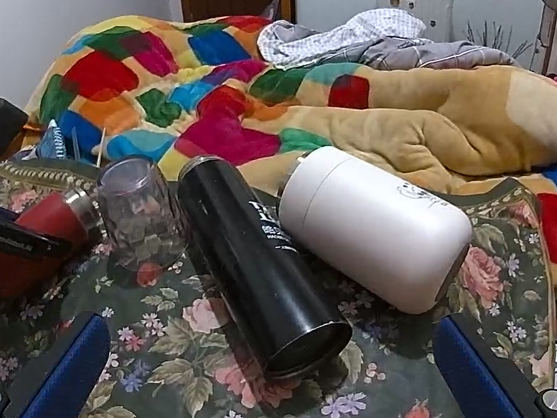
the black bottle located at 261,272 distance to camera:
24.0 cm.
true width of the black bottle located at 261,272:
6.2 cm.
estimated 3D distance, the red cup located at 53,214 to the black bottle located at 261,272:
20.7 cm.
